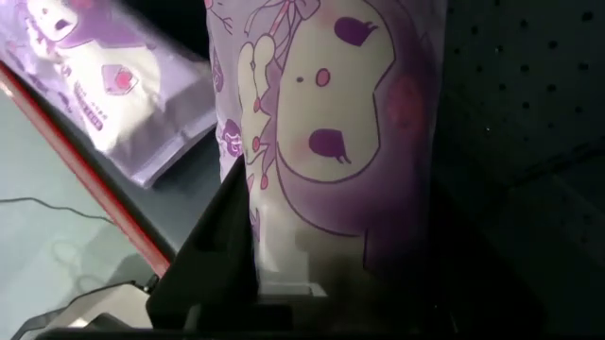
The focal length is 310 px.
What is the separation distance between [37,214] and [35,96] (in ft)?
3.674

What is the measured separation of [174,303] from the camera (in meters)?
0.070

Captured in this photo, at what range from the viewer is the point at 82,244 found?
1157 mm

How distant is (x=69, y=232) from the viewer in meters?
1.160

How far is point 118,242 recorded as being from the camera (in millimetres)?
1173

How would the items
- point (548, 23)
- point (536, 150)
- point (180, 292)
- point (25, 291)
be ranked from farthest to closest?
point (25, 291), point (536, 150), point (548, 23), point (180, 292)

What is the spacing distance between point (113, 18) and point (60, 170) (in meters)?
1.272

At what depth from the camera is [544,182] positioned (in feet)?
0.950

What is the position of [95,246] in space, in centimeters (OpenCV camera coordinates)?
(-76.6, 28.3, 116.2)

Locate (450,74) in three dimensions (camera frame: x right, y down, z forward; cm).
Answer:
(13.9, -9.0, 29.1)

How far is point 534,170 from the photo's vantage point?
11.39 inches

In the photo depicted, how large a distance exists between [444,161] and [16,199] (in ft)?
4.804

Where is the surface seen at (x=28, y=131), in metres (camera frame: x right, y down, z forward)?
(-1.063, -0.151, 1.217)

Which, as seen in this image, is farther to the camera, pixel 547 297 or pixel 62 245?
pixel 62 245

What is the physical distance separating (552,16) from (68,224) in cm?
144.4

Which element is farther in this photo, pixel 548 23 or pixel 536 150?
pixel 536 150

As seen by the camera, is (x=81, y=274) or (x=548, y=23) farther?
(x=81, y=274)

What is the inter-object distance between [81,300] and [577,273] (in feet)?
3.568

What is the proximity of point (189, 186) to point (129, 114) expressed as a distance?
98 mm

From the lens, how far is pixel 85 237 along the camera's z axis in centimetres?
116.3

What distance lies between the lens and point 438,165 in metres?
0.331

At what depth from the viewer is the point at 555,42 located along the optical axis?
0.721 ft

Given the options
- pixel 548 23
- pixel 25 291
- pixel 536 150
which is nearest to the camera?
pixel 548 23
